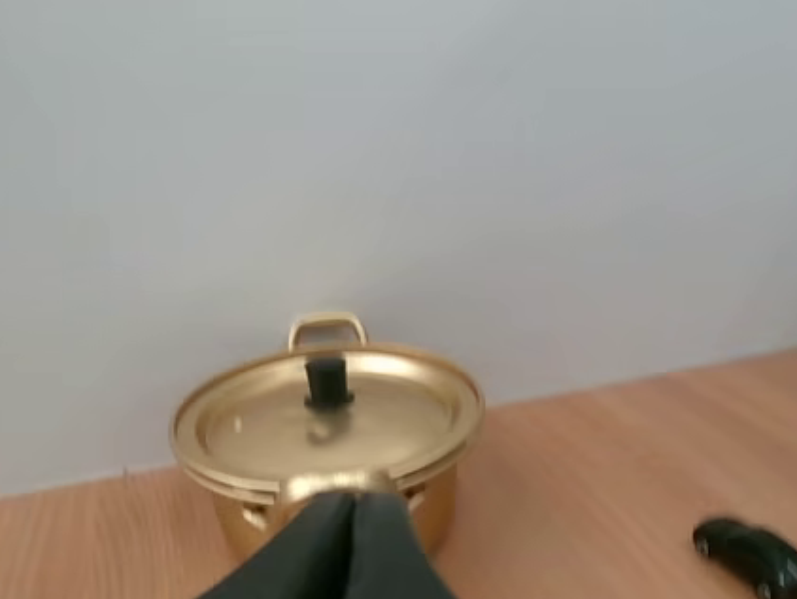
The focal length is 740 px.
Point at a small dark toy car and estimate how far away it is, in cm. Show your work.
Pixel: (758, 562)
Edge pixels: (740, 581), (777, 533)
Size in pixels = √((777 − 740)² + (581 − 533)²) = 61 px
Real size ≈ 3.0 cm
Distance from the camera = focal length × real size ÷ size in pixels = 740 × 3.0 ÷ 61 = 36.4 cm
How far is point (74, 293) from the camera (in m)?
0.437
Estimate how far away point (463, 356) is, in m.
0.544
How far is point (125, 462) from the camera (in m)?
0.485
